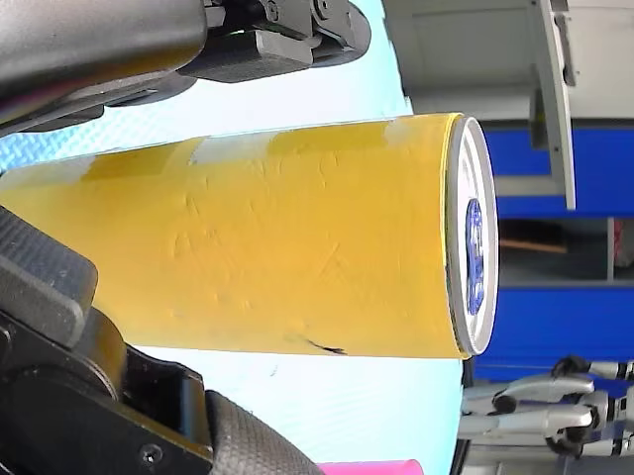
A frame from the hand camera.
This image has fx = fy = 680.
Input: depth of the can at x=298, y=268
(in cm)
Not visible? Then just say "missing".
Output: 12.2
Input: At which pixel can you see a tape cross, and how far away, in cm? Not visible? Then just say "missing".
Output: missing
